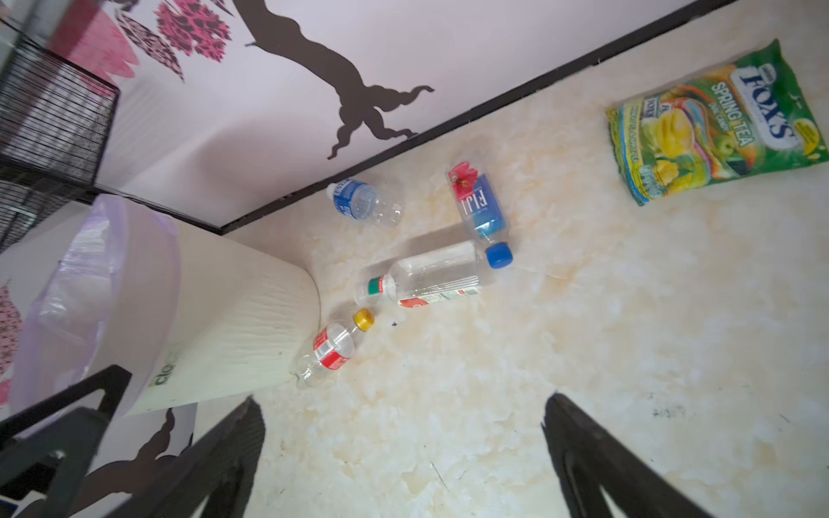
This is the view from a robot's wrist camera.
Input: After rotating the image 360 degrees, does the blue cap at (499, 254) appear to the left of the green snack packet at (729, 126)?
Output: Yes.
Input: Dragging a cursor across the photo from the right edge to the left edge, which would it pass first, the green snack packet at (729, 126) or the blue cap at (499, 254)?
Output: The green snack packet.
